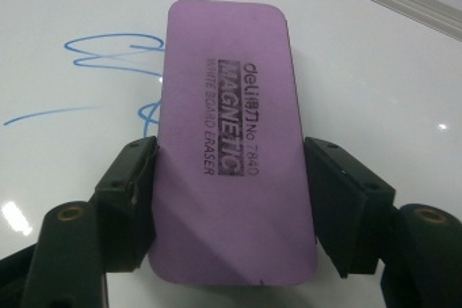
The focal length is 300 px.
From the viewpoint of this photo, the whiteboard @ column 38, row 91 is 6.1 inches away.
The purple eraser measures 1.8 inches across.
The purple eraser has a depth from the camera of 3.4 inches.
